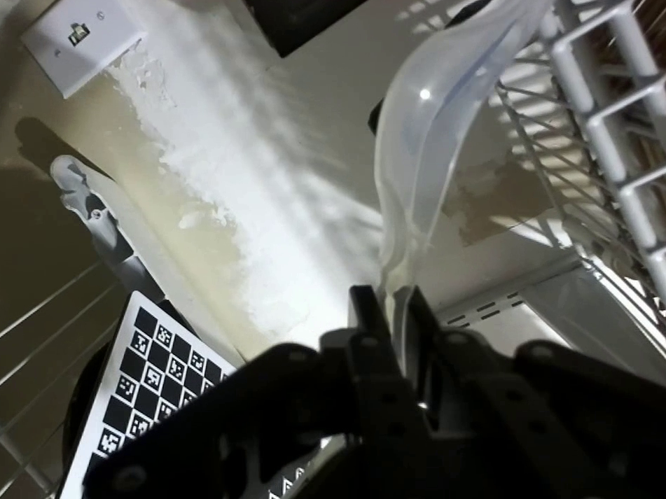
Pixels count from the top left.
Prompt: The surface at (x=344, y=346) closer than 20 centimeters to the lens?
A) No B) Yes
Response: B) Yes

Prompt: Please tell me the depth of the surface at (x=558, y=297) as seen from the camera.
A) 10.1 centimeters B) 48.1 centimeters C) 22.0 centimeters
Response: B) 48.1 centimeters

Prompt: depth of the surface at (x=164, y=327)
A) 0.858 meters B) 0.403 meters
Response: B) 0.403 meters

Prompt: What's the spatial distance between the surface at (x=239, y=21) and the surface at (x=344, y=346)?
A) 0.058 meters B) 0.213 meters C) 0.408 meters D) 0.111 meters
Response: C) 0.408 meters

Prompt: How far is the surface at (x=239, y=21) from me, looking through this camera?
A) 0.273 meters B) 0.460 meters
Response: B) 0.460 meters

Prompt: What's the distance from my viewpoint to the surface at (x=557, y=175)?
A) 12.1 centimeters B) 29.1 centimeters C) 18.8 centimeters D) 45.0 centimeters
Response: D) 45.0 centimeters

